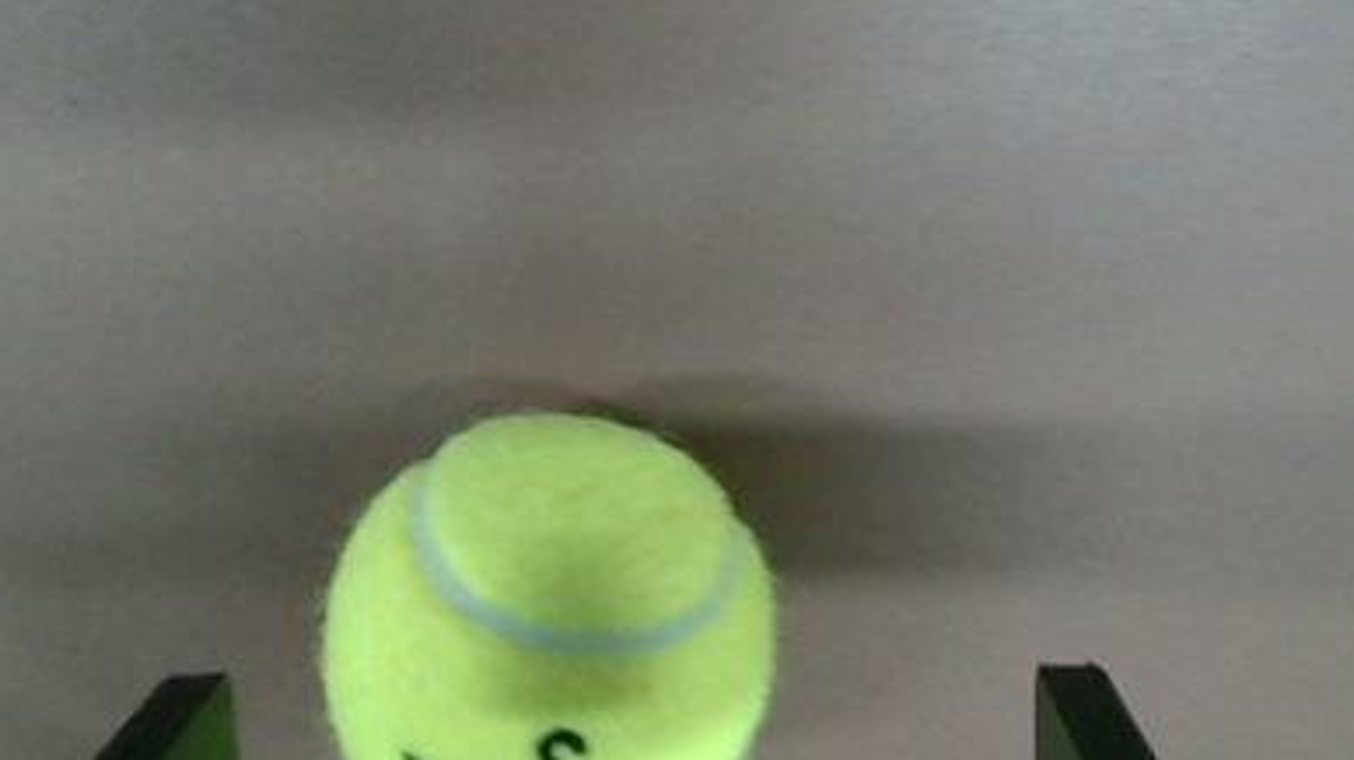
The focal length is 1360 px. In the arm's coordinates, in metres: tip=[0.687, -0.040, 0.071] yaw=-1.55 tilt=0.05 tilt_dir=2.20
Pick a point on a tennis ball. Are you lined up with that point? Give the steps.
Tennis ball: pixel (554, 593)
Spot straight below the gripper: (657, 613)
Error right in the picture ≈ -0.014 m
Error up in the picture ≈ 0.003 m
Picture right, in the arm's axes = (cos(yaw), sin(yaw)) = (cos(-1.55), sin(-1.55)) = (0.021, -1.000)
Picture up, in the arm's axes = (-sin(yaw), cos(yaw)) = (1.000, 0.021)
Move = error right × picture right + error up × picture up = -0.014 × (0.021, -1.000) + 0.003 × (1.000, 0.021) = (0.003, 0.014) m
Target = tip + move = (0.687, -0.040) + (0.003, 0.014) = (0.690, -0.026) m
Length of the move = √(0.003² + 0.014²) = 0.014 m
Lined up (within 0.02 m)? 0.014 < 0.02, so yes
